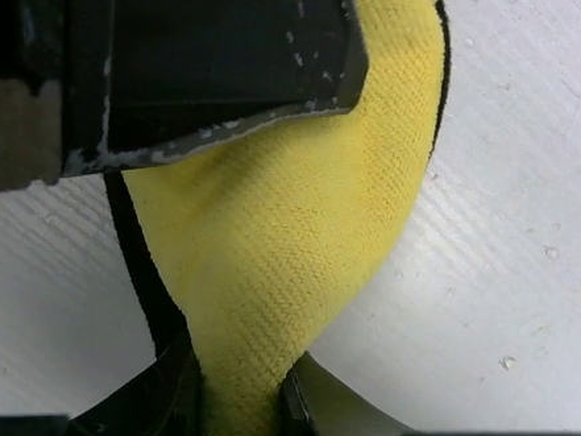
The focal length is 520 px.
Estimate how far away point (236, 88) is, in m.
0.086
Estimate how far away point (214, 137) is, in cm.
8.4
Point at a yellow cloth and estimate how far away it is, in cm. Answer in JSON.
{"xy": [268, 228], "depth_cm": 10.6}
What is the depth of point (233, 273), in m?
0.105
